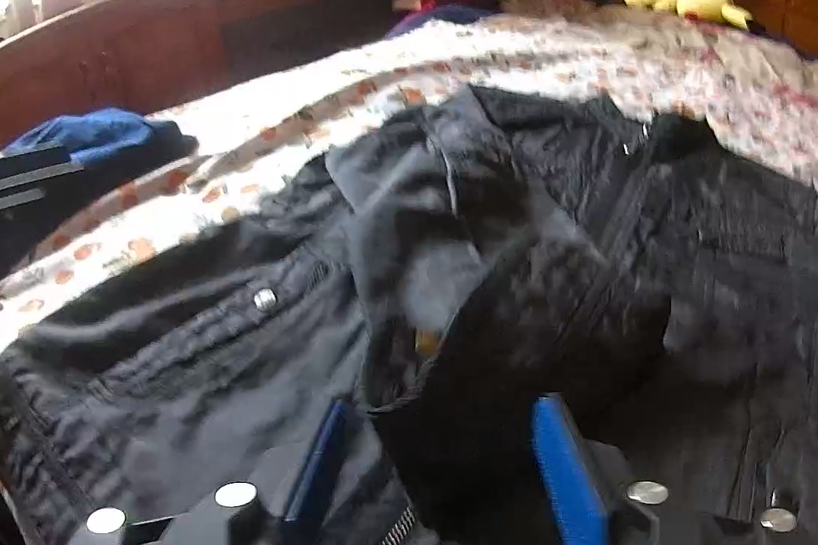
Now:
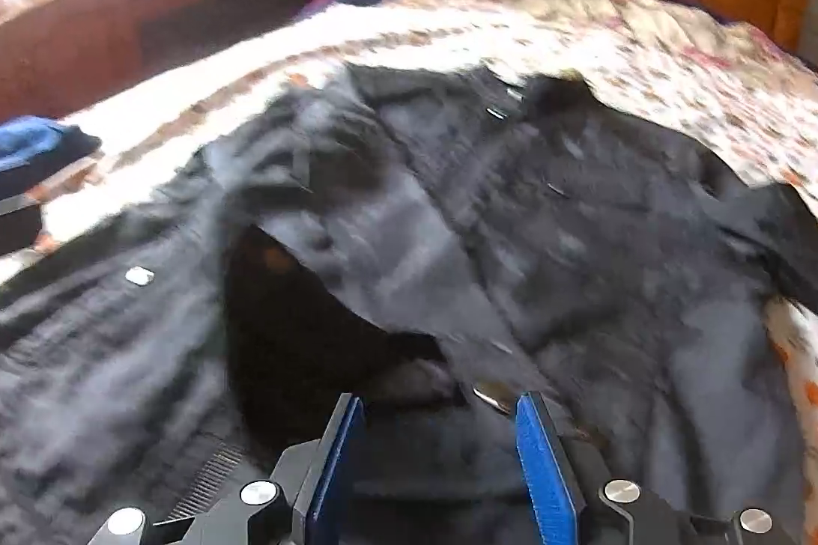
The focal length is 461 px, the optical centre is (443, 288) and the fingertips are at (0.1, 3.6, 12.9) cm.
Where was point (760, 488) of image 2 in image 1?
out of view
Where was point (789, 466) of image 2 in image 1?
out of view
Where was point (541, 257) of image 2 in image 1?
[704, 308]
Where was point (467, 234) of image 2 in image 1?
[632, 279]
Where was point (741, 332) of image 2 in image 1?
out of view
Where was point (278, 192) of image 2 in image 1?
[430, 219]
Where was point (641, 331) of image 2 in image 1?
[803, 389]
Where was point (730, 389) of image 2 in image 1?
out of view
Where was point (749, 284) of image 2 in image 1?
out of view
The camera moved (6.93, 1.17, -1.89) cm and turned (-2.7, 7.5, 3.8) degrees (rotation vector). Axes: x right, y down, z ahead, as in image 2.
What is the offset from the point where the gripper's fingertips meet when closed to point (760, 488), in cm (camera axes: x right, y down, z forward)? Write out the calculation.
Match in image 1: out of view, so can't triangulate
Depth ≈ 15.7 cm
Right of the camera ≈ 14.3 cm
Down from the camera ≈ 9.0 cm
From the fingertips = (right, down, depth) - fingertips = (14.3, 9.0, 15.7) - (0.1, 3.6, 12.9) = (14.2, 5.4, 2.8) cm
Between the fingers? no
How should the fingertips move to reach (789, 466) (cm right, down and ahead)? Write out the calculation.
Match in image 1: out of view, so can't triangulate
Depth ≈ 15.9 cm
Right of the camera ≈ 16.2 cm
Down from the camera ≈ 8.4 cm
From the fingertips = (right, down, depth) - fingertips = (16.2, 8.4, 15.9) - (0.1, 3.6, 12.9) = (16.1, 4.8, 3.0) cm
Between the fingers? no
